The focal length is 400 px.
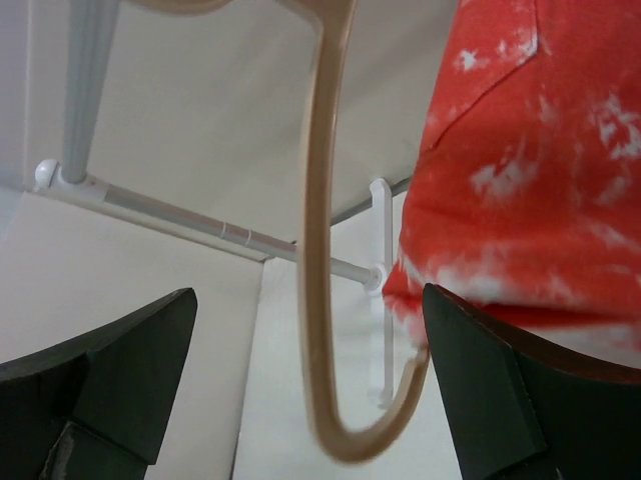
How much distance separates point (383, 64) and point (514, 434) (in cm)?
47.9

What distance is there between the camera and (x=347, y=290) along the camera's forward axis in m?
0.738

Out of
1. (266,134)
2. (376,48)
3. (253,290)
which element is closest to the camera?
(376,48)

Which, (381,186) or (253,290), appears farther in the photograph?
(253,290)

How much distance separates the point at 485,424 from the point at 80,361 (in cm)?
9.1

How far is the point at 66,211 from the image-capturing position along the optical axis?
2.843ft

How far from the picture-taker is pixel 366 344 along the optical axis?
0.647 metres

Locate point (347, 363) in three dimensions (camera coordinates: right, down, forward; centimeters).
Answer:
(4.2, 20.5, 67.3)

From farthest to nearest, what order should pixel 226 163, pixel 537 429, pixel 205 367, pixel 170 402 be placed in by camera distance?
1. pixel 205 367
2. pixel 226 163
3. pixel 170 402
4. pixel 537 429

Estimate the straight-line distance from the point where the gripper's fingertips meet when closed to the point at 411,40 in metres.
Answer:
0.402

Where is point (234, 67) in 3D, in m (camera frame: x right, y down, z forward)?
(-0.115, -0.231, 0.518)

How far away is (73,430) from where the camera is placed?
0.252ft

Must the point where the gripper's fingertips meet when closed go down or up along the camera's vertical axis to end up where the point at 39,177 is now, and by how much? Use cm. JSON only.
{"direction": "up", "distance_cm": 8.4}

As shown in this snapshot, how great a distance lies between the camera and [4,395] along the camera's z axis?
61 millimetres

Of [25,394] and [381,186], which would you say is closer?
[25,394]

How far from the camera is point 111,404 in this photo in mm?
90

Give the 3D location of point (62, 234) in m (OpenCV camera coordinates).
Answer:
(-0.567, -0.019, 0.854)

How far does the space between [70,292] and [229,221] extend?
370 mm

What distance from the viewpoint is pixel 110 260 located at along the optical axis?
894 millimetres

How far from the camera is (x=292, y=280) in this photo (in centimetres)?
93.1

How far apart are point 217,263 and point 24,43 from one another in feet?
2.016

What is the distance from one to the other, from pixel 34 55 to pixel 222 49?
270 mm

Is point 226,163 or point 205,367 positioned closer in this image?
point 226,163

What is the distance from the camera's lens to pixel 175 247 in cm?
97.9

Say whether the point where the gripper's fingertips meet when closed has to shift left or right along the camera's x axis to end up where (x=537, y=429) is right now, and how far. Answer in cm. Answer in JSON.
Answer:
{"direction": "right", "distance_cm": 4.4}

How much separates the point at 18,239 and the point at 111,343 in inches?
36.44

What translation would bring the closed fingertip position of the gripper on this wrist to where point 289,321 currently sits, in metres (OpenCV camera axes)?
(-0.068, 0.156, 0.735)
